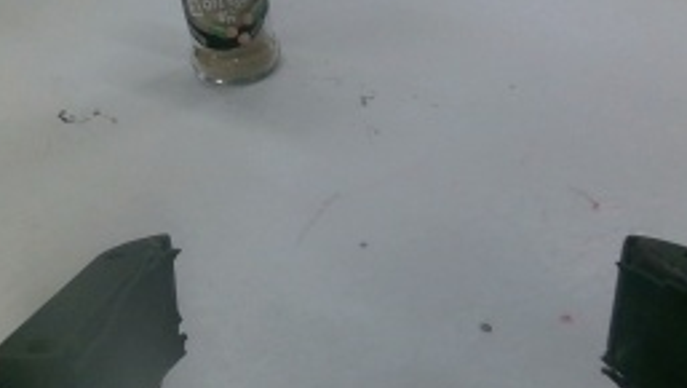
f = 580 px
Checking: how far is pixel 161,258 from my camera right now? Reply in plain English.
Estimated at 0.089 meters.
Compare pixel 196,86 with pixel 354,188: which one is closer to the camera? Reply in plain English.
Pixel 354,188.
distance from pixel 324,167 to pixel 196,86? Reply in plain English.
Best guess: 0.088 meters.
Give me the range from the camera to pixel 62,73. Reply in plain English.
Somewhere near 0.285 meters.
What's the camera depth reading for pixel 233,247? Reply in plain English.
Estimated at 0.184 meters.
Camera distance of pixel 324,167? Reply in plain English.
Roughly 0.214 meters.
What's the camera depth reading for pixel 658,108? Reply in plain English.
The depth is 0.233 meters.
